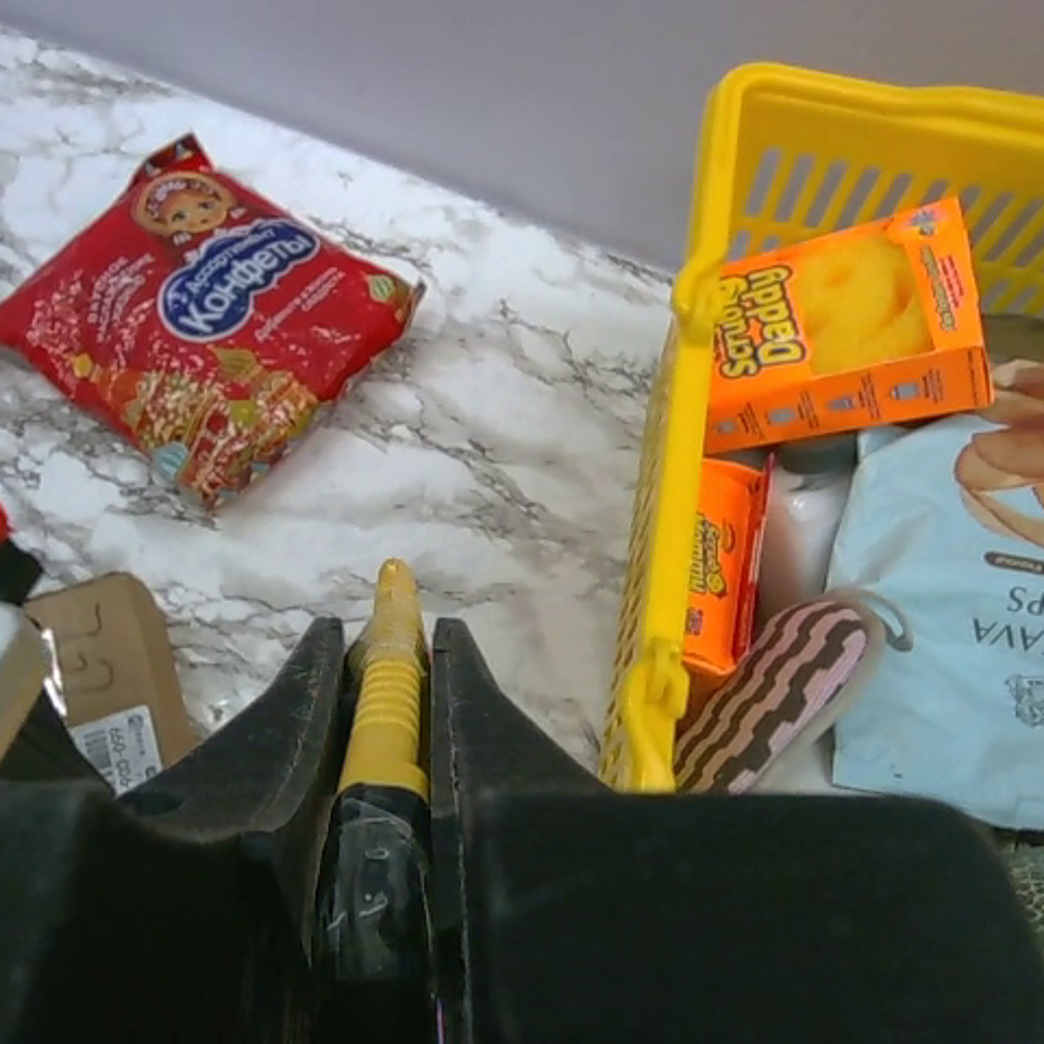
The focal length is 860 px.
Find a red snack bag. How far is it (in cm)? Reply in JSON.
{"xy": [199, 316], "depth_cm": 54.7}
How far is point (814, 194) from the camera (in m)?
0.423
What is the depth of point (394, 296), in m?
0.578
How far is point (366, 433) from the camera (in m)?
0.577
